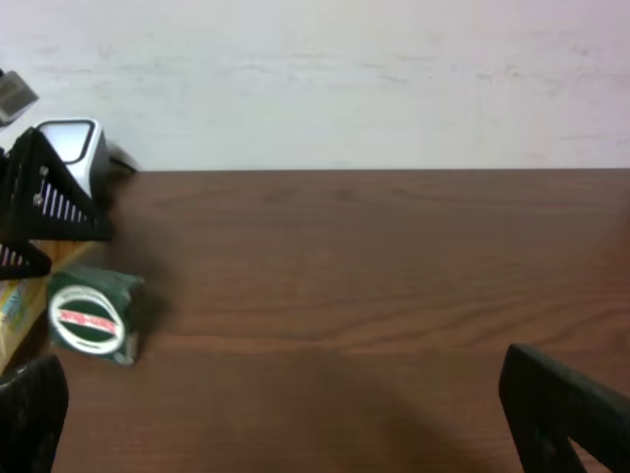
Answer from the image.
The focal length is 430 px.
| the green packet at (88, 308) left or right of hand | left |
| remaining gripper advance to the green packet at (88, 308) (inches) | 6 |
